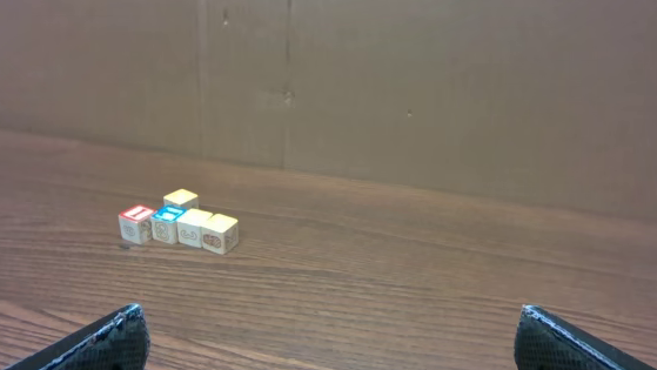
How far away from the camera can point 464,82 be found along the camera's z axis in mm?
547

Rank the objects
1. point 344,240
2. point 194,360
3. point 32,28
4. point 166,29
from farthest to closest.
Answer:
point 32,28 > point 166,29 > point 344,240 > point 194,360

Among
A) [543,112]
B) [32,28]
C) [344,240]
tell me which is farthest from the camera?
[32,28]

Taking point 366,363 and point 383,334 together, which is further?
point 383,334

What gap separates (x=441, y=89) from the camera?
55.7 centimetres

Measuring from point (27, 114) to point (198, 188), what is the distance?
0.42m

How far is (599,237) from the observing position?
52.1 cm

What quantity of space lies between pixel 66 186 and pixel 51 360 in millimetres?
570

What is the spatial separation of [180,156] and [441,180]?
44.5cm

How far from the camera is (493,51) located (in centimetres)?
52.5

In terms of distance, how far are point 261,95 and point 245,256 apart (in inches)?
11.39

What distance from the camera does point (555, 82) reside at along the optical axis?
52.6cm

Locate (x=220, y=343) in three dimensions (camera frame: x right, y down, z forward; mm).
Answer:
(-89, 131, 313)

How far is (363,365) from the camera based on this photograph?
0.30 metres

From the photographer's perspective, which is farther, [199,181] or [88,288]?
[199,181]

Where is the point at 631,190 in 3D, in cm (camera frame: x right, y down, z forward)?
(45.7, 0.9, 56.8)

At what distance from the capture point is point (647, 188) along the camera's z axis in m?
0.56

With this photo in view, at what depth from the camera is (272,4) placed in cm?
55.0

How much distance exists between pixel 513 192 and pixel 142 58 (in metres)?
0.63

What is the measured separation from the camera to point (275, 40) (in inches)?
22.43

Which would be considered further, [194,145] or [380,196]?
[194,145]

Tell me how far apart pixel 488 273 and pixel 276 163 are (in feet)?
1.22

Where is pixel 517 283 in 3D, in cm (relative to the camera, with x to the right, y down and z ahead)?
(20.7, 10.8, 41.5)
